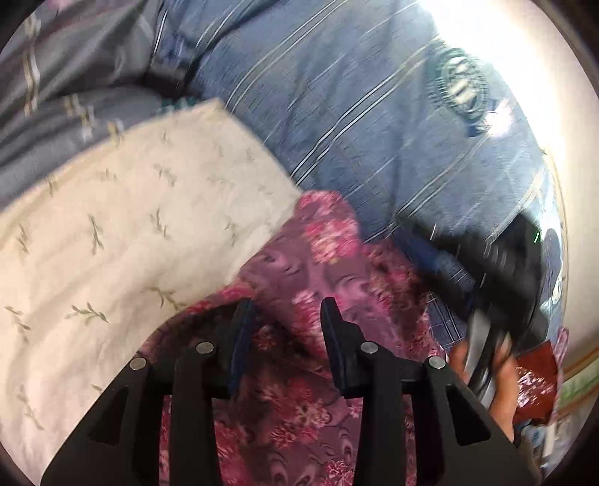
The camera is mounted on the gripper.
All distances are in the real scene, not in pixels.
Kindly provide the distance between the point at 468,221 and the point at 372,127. 20.4 centimetres
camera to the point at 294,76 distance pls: 23.9 centimetres
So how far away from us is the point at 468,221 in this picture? 27.4 centimetres
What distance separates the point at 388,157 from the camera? 26.6 centimetres
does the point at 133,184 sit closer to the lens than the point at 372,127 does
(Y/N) Y
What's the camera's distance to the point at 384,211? 29.8 centimetres
